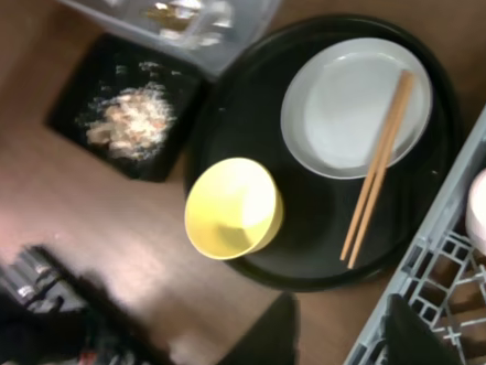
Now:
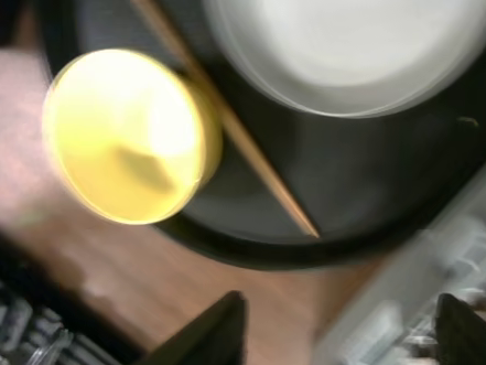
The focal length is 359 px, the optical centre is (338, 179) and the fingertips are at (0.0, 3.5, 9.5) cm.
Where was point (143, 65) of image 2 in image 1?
[246, 166]
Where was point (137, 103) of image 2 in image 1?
[236, 194]
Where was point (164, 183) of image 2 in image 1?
[245, 243]
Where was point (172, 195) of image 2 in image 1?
[249, 247]
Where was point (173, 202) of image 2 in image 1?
[249, 248]
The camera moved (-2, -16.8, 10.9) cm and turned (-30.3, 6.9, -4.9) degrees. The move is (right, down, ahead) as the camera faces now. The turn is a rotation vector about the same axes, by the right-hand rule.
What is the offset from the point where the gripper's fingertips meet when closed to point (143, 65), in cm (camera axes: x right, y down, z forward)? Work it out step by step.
Same point in image 1: (246, 166)
Lens distortion: small
Without the rotation = (246, 166) rotated by (30.3, -6.9, 4.9) degrees = (185, -67)
Parallax in y = -67 - 65 = -132 px
Pixels from centre = -67 - 179 = -246 px
Depth = (focal length · move down - pixels from centre · move ahead) / parallax = (359 · (-16.8) - (-246) · 10.9) / (-132) = (-6031.2 - (-2681.4)) / (-132) = -3349.8 / (-132) = 25.4 cm
Right of the camera ≈ -13.9 cm
Down from the camera ≈ -8.2 cm
Offset = (right, down, depth) - fingertips = (-13.9, -8.2, 25.4) - (0.0, 3.5, 9.5) = (-13.9, -11.7, 15.9) cm
Between the fingers? no
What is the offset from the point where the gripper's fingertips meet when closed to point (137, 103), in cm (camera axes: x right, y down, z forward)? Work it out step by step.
Same point in image 1: (236, 194)
Lens distortion: small
Without the rotation = (236, 194) rotated by (30.3, -6.9, 4.9) degrees = (176, -29)
Parallax in y = -29 - 103 = -132 px
Pixels from centre = -29 - 179 = -208 px
Depth = (focal length · move down - pixels from centre · move ahead) / parallax = (359 · (-16.8) - (-208) · 10.9) / (-132) = (-6031.2 - (-2267.2)) / (-132) = -3764 / (-132) = 28.5 cm
Right of the camera ≈ -16.1 cm
Down from the camera ≈ -6.1 cm
Offset = (right, down, depth) - fingertips = (-16.1, -6.1, 28.5) - (0.0, 3.5, 9.5) = (-16.1, -9.6, 19.0) cm
Between the fingers? no
